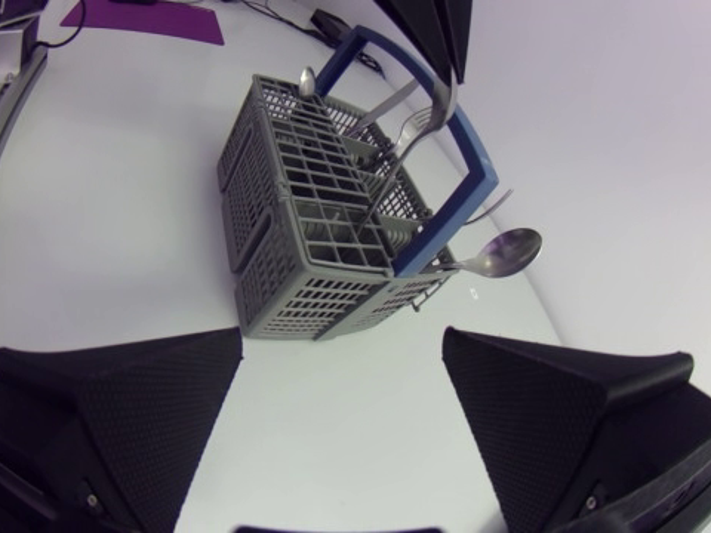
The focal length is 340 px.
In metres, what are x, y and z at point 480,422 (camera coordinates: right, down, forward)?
(0.032, 0.040, 0.076)

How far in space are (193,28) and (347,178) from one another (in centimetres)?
58.9

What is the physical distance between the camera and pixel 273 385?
0.832ft

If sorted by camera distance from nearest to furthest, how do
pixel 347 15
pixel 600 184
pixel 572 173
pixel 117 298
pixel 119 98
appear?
pixel 117 298
pixel 119 98
pixel 600 184
pixel 572 173
pixel 347 15

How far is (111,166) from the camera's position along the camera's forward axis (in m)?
0.262

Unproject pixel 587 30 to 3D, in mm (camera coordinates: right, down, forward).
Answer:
(543, -532, 488)

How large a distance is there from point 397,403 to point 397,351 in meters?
0.059

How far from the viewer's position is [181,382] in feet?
0.222

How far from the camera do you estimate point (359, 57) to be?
92.7 centimetres

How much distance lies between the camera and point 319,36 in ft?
2.845

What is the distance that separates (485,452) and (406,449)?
0.249 m

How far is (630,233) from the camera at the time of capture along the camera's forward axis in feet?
1.690

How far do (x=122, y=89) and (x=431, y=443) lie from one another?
1.846 feet

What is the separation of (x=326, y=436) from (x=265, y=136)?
0.789 feet

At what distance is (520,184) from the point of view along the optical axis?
0.698m

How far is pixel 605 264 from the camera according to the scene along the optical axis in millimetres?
563

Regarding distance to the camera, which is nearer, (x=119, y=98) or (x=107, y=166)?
(x=107, y=166)

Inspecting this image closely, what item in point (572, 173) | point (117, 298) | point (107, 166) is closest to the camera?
point (117, 298)

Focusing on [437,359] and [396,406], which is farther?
[437,359]

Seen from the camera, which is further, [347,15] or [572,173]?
[347,15]

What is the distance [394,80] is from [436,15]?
3.143ft

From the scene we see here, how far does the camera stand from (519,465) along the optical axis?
0.185 ft

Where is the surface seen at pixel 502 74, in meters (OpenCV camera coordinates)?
(0.374, -0.474, 0.684)
